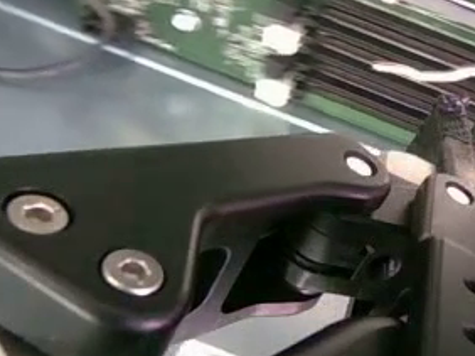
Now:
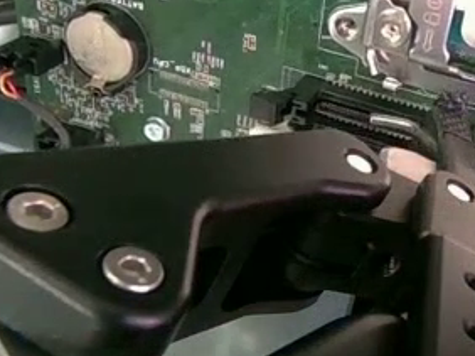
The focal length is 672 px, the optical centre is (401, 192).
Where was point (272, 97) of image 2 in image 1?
[287, 1]
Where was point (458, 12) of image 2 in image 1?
out of view
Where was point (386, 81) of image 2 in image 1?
out of view
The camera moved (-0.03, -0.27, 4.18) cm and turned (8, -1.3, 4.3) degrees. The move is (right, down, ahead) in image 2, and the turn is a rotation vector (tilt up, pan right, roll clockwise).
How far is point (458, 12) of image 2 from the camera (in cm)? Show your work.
In image 1: out of view, so can't triangulate
Depth ≈ 15.1 cm
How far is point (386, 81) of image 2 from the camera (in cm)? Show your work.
In image 1: out of view, so can't triangulate
Depth ≈ 16.6 cm
